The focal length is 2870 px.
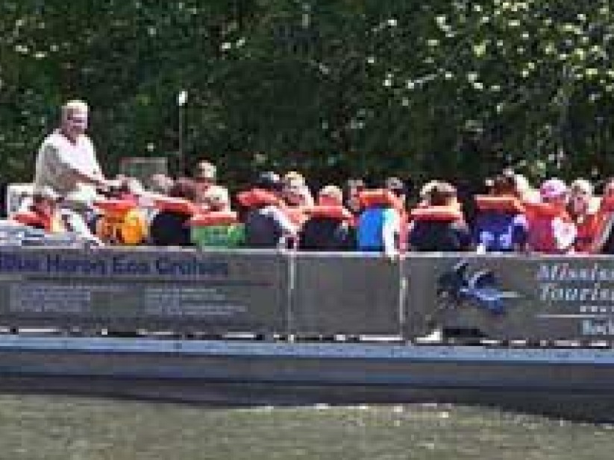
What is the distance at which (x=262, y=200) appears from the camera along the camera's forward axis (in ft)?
75.5

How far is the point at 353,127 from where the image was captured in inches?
1453

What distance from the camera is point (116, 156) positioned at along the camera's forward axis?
1533 inches

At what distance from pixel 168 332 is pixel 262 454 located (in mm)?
3016

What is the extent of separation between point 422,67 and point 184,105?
5.18 meters

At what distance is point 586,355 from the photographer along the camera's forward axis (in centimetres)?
2169

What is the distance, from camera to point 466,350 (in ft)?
71.6

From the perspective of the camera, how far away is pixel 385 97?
3530 centimetres

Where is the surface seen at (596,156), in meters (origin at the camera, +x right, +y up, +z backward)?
(3.30, 0.83, -32.65)

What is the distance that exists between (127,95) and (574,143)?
9804mm

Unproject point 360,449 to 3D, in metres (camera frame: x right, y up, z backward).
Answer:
(0.37, -1.52, -19.85)

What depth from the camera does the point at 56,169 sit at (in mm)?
23740

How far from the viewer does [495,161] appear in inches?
1341

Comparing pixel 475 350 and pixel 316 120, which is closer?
pixel 475 350

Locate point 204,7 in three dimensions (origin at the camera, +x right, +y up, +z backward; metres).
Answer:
(-1.43, 3.09, -39.78)

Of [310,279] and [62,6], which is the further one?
[62,6]

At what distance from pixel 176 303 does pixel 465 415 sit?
8.32ft

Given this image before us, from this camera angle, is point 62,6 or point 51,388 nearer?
point 51,388

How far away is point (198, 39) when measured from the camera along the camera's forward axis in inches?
1565

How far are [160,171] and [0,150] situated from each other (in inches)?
607

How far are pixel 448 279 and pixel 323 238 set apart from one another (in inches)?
45.8
